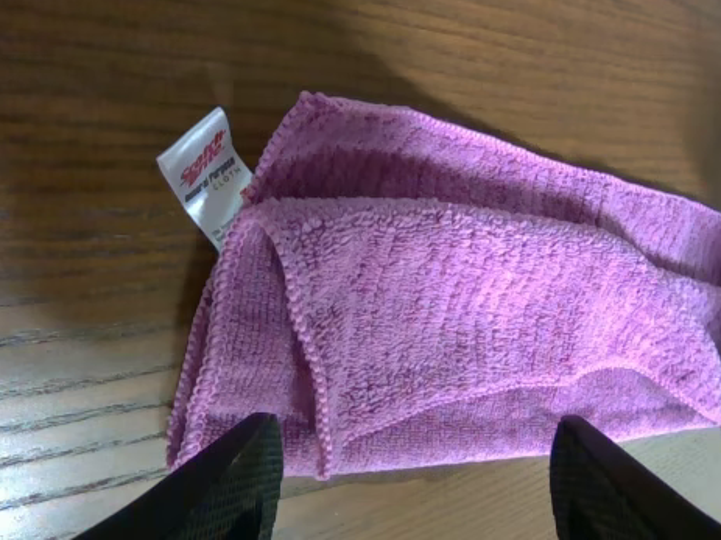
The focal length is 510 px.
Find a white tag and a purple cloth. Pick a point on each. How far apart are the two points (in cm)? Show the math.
White tag: pixel (206, 171), depth ~ 13.8 cm
Purple cloth: pixel (464, 291), depth ~ 16.7 cm
Difference in the image plane ~ 8.1 cm
Depth difference = 16.7 - 13.8 = 2.9 cm
Distance = sqrt(difference in the image plane**2 + depth difference**2) = sqrt(8.1**2 + 2.9**2) = 8.6 cm
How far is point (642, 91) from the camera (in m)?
0.235
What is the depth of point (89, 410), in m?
0.132
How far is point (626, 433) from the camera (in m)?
0.240
